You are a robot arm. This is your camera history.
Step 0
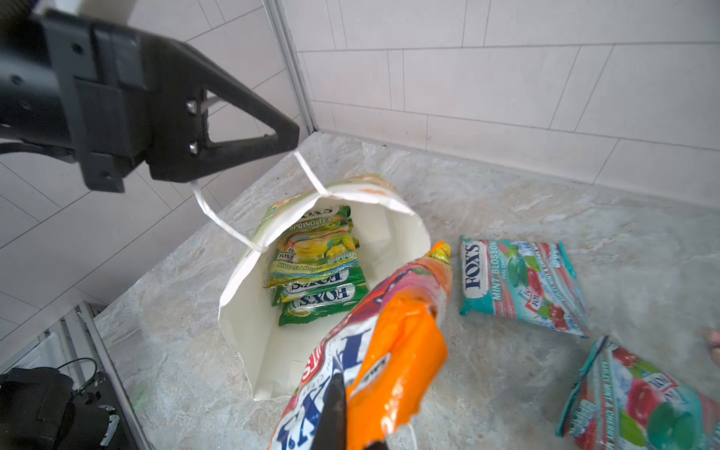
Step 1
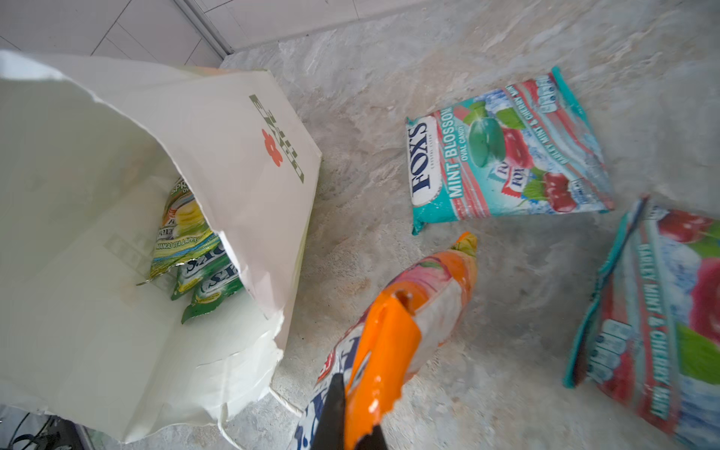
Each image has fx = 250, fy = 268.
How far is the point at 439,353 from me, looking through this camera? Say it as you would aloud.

Twenty-one centimetres.

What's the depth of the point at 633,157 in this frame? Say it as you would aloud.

Twenty centimetres.

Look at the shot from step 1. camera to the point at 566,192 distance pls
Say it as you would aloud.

Nineteen centimetres.

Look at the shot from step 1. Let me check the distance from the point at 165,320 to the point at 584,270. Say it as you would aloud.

Thirty-seven centimetres.

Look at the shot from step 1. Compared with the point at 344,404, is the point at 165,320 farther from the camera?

Yes.

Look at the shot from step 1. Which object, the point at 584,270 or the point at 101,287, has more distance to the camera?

The point at 101,287.

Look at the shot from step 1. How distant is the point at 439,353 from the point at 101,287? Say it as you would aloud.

Thirty centimetres.

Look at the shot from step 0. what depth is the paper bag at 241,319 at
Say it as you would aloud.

Twenty-six centimetres.

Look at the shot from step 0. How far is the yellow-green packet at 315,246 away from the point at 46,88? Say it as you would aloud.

Twenty-nine centimetres.

